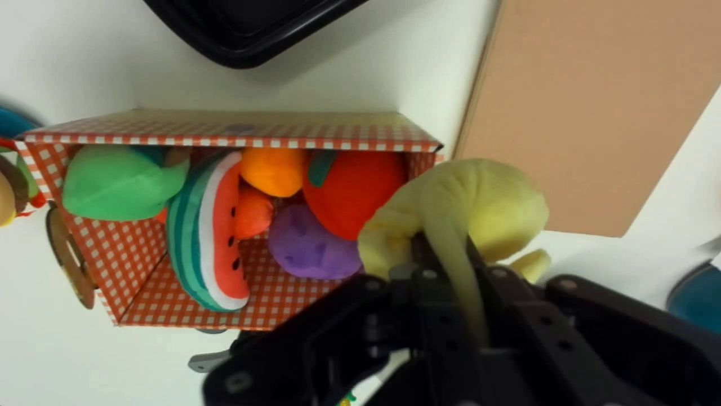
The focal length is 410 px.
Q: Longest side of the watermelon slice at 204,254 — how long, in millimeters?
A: 118 mm
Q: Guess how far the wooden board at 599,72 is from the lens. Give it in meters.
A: 0.300 m
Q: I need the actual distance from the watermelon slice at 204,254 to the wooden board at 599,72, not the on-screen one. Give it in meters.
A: 0.315 m
